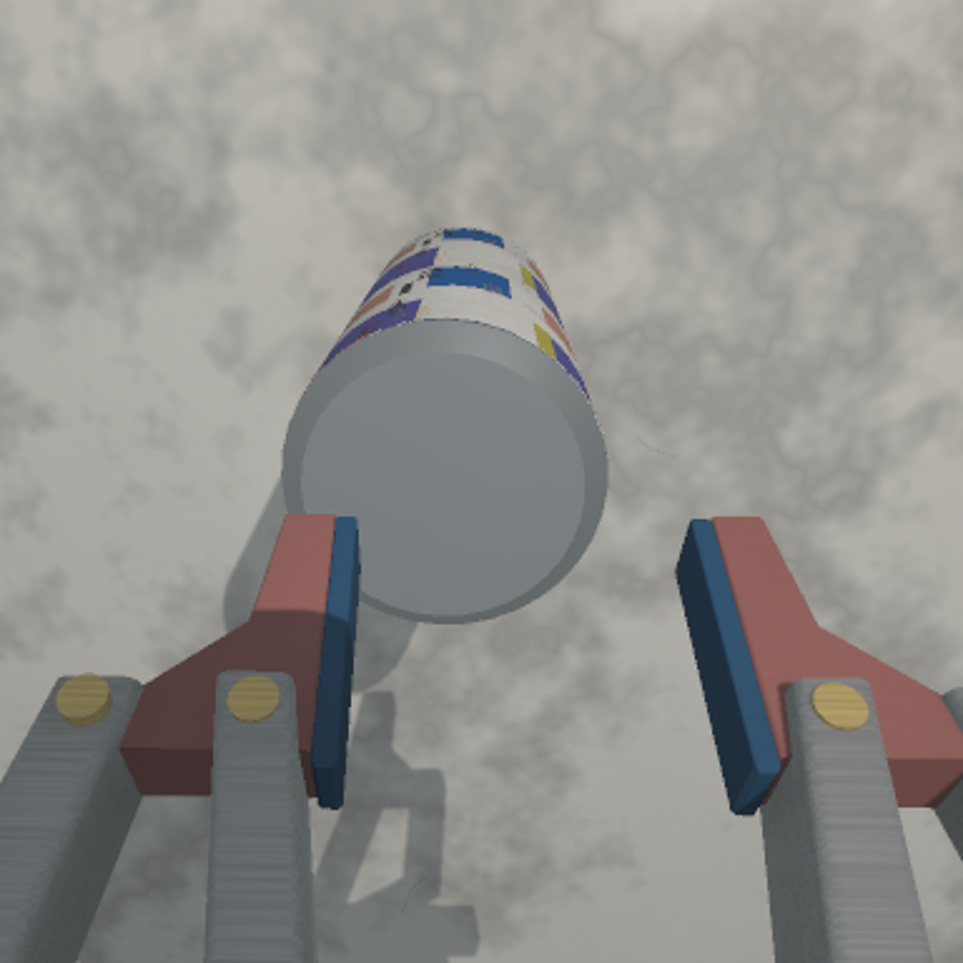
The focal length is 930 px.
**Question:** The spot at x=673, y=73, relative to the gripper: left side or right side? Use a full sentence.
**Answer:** To line up with the spot at x=673, y=73, the gripper must shift right.

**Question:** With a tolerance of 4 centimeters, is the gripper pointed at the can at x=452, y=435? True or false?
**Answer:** true

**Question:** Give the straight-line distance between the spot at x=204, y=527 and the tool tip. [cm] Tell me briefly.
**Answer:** Distance from the fingertips to the spot at x=204, y=527: 21.4 centimeters.

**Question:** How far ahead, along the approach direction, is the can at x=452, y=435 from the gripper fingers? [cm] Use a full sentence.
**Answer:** To be level with the can at x=452, y=435, the gripper must still advance 3.8 centimeters.

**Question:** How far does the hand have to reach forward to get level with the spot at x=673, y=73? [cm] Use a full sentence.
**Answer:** The forward distance from the fingertips along the tool axis to the spot at x=673, y=73 is 18.0 centimeters.

